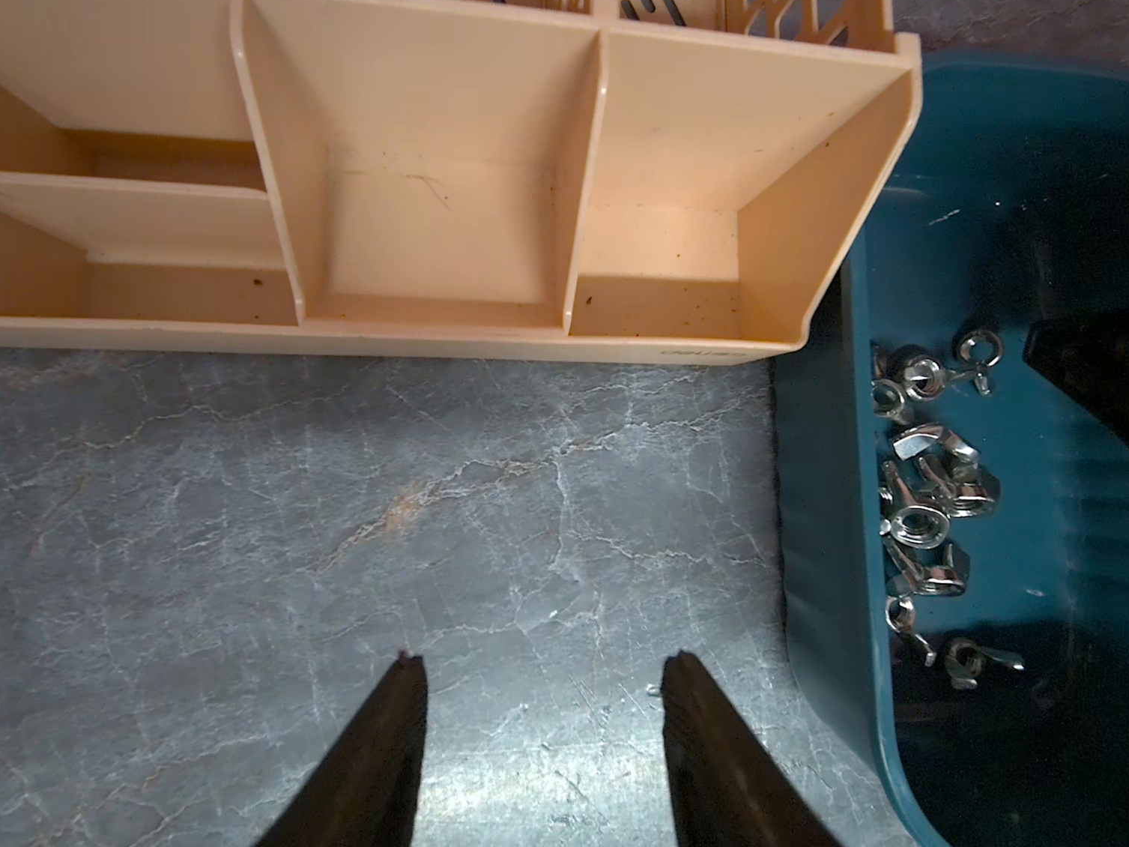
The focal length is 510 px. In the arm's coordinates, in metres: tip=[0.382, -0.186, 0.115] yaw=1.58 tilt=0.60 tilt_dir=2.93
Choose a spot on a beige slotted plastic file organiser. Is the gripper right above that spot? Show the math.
Beige slotted plastic file organiser: at (162, 158)
Where the gripper would land: (505, 560)
Error right in the image ≈ -0.121 m
Error up in the image ≈ 0.134 m
Image right, in the arm's axes = (cos(yaw), sin(yaw)) = (cos(1.58), sin(1.58)) = (-0.009, 1.000)
Image up, in the arm's axes = (-sin(yaw), cos(yaw)) = (-1.000, -0.009)
Move = error right × image right + error up × image up = -0.121 × (-0.009, 1.000) + 0.134 × (-1.000, -0.009) = (-0.133, -0.122) m
New position = tip + move = (0.382, -0.186) + (-0.133, -0.122) = (0.249, -0.308) m
Distance to move = √((-0.133)² + (-0.122)²) = 0.180 m
Lined up (within 0.02 m)? 0.180 ≥ 0.02, so no
